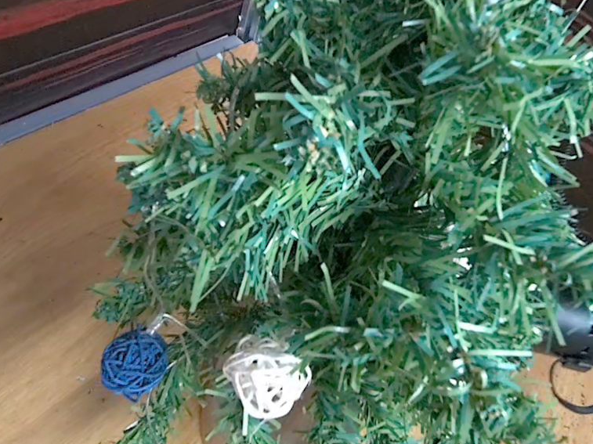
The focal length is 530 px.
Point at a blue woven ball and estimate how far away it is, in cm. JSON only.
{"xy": [132, 367], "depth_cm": 24.4}
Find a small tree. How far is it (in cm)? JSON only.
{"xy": [352, 211], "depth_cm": 18.9}
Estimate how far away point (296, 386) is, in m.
0.197
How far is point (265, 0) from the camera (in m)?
0.197
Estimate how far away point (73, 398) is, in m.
0.367
